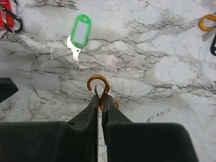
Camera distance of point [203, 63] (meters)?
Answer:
Measured from the camera, point [203, 63] is 0.206 meters away.
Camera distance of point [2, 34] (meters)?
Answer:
Measured from the camera, point [2, 34] is 0.189 meters away.
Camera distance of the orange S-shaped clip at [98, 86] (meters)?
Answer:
Measured from the camera, the orange S-shaped clip at [98, 86] is 0.201 meters away.
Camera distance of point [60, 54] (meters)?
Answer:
Measured from the camera, point [60, 54] is 0.195 meters away.
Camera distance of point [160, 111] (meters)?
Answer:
Measured from the camera, point [160, 111] is 0.208 meters away.
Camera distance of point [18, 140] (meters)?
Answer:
Measured from the camera, point [18, 140] is 0.031 meters away.
